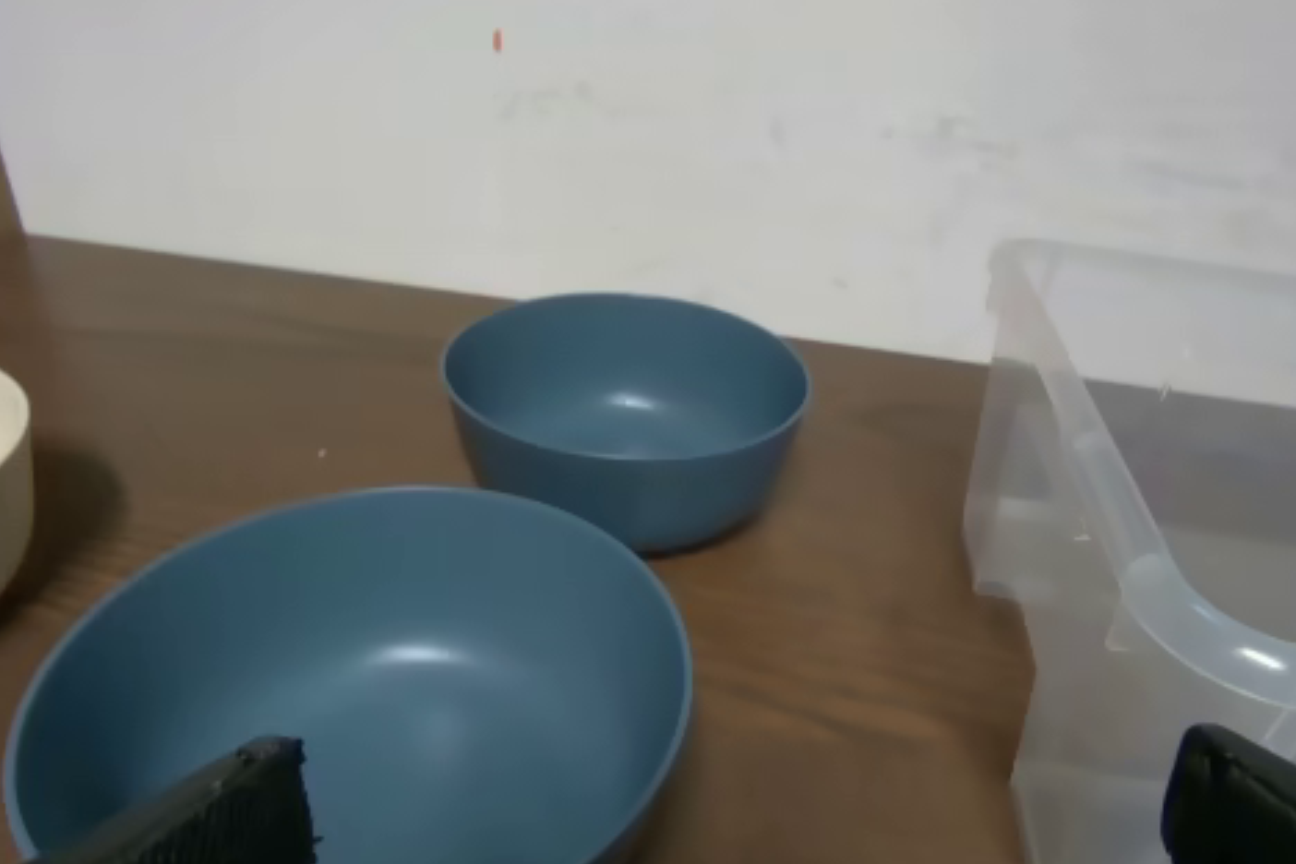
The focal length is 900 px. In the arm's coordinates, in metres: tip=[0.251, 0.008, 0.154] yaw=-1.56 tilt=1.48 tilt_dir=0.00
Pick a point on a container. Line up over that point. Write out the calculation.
Container: at (1283, 497)
Spot straight below the gripper: below the picture
Error right in the picture ≈ 0.293 m
Error up in the picture ≈ 0.302 m
Picture right, in the arm's axes = (cos(yaw), sin(yaw)) = (cos(-1.56), sin(-1.56)) = (0.011, -1.000)
Picture up, in the arm's axes = (-sin(yaw), cos(yaw)) = (1.000, 0.011)
Move = error right × picture right + error up × picture up = 0.293 × (0.011, -1.000) + 0.302 × (1.000, 0.011) = (0.305, -0.290) m
Goal = tip + move = (0.251, 0.008) + (0.305, -0.290) = (0.556, -0.282) m
Length of the move = √(0.305² + (-0.290)²) = 0.421 m
Lined up before moving (within 0.02 m)? 0.421 ≥ 0.02, so no
